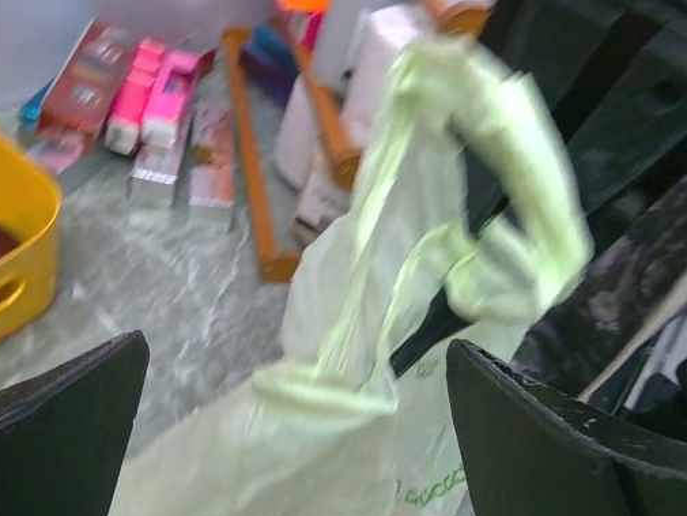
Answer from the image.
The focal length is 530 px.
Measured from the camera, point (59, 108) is 52 centimeters away.
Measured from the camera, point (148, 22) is 73 centimeters away.
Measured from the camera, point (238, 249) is 58 centimeters away.
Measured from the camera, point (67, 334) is 45 centimeters away.
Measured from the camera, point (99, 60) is 60 centimeters away.
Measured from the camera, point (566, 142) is 15 centimeters away.
